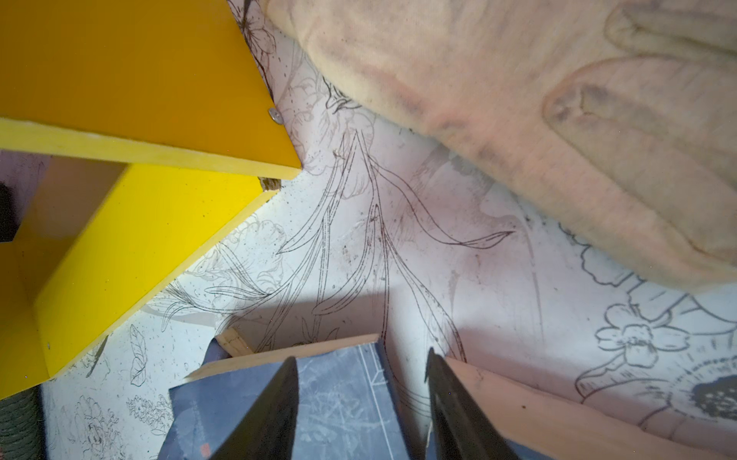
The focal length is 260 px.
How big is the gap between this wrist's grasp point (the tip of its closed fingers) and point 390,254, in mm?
62

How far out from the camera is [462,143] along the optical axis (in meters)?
0.11

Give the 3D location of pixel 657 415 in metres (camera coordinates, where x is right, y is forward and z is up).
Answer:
(0.114, 0.100, -0.069)

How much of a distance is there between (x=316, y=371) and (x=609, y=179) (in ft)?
0.48

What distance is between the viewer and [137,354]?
27.1cm

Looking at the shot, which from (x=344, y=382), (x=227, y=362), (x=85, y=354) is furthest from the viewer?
(x=85, y=354)

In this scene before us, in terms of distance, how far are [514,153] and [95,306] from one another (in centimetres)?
40.7

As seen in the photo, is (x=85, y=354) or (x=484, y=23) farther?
(x=85, y=354)

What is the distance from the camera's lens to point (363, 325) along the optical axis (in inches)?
6.02

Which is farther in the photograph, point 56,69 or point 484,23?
point 484,23

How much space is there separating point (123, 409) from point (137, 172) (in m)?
0.26

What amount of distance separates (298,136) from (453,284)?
12.2cm

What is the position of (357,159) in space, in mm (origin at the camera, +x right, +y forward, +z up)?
(-2, 147, 34)

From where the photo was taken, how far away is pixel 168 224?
21.0 cm

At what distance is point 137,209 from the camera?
229 mm

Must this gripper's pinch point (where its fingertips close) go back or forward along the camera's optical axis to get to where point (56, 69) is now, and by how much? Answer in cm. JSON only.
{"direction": "back", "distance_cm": 2.0}

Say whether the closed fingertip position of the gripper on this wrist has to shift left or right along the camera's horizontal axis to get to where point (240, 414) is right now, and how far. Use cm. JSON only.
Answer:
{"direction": "left", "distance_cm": 6.8}

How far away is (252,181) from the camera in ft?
0.55

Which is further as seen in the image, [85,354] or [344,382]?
[85,354]

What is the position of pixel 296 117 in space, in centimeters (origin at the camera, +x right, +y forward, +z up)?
(-4.1, 16.3, 6.2)

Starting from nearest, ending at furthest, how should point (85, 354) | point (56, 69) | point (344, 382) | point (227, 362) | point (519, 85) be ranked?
point (56, 69)
point (519, 85)
point (344, 382)
point (227, 362)
point (85, 354)

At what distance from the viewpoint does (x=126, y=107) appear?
0.09 m

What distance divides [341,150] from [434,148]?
0.175ft

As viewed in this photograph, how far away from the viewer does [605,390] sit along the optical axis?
10.6 centimetres

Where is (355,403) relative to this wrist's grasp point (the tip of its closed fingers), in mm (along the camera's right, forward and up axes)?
(-2, 36, -34)

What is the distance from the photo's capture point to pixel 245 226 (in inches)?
7.46

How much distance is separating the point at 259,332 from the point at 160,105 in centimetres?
14.9
